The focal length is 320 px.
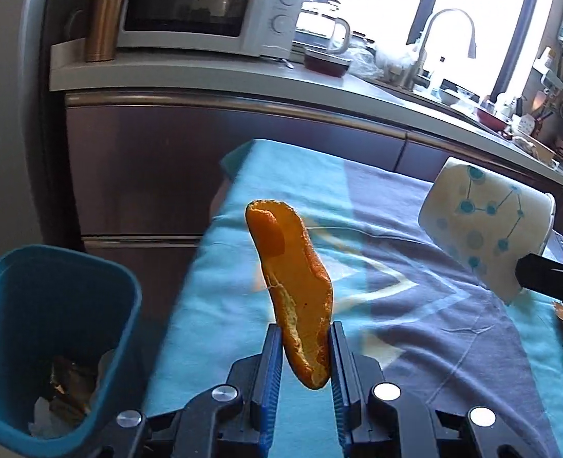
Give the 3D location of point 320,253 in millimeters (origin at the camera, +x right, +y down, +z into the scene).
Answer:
(34, 21, 269)

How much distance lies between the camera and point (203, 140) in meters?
0.56

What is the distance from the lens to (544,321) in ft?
0.85

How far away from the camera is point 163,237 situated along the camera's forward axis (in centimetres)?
66.3

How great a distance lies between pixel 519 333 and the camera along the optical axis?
23.5 centimetres

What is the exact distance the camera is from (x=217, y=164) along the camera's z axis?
600 mm

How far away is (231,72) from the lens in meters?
0.50

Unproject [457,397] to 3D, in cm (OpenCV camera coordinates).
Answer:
(12.1, 11.5, 17.1)

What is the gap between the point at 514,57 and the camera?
1.27 meters

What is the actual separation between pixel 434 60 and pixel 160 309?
1.40m

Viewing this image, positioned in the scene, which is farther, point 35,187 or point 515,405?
point 35,187

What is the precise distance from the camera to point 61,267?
0.878 feet

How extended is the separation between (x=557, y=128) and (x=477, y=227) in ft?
7.17

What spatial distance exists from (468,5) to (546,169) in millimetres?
922

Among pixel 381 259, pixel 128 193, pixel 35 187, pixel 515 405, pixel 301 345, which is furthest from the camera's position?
pixel 128 193

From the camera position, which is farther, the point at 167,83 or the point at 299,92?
the point at 299,92

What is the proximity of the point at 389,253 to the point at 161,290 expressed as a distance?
2.034ft

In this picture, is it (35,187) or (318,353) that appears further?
(35,187)

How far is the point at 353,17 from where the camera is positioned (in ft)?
3.50

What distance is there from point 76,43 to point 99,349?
53.6 centimetres

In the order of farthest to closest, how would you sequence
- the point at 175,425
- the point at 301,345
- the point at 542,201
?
the point at 542,201 → the point at 301,345 → the point at 175,425

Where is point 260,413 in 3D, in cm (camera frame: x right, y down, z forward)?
(-0.6, 4.6, 7.0)

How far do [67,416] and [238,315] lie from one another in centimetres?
29.9
